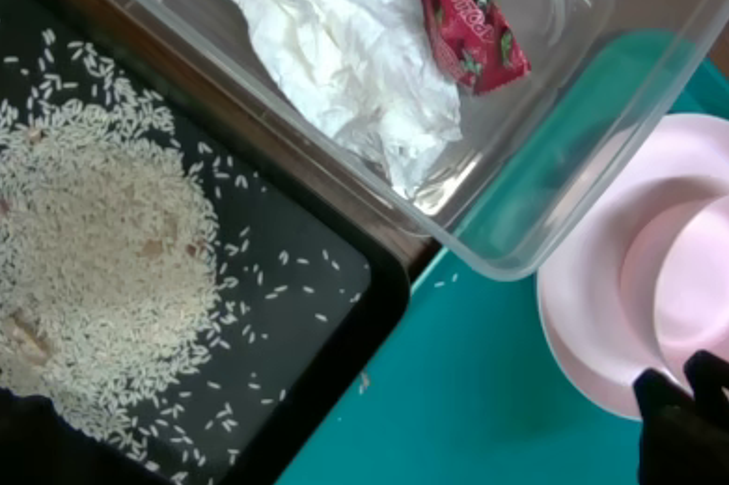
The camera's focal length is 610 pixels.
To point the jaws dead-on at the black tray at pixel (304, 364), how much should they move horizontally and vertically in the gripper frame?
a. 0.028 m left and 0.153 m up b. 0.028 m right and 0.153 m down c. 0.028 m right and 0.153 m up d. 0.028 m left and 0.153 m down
d
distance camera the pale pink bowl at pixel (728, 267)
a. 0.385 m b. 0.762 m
a
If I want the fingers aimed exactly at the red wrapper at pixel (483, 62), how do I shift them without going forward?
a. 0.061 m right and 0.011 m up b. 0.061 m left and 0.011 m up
a
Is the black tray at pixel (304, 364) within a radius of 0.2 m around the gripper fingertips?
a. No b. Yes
a
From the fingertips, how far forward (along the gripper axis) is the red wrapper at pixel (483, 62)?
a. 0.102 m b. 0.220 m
b
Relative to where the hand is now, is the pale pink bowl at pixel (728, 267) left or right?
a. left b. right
b
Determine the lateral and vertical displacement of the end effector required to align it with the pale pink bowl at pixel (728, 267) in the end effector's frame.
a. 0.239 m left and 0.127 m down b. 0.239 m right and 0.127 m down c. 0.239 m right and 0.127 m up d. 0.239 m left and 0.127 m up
b
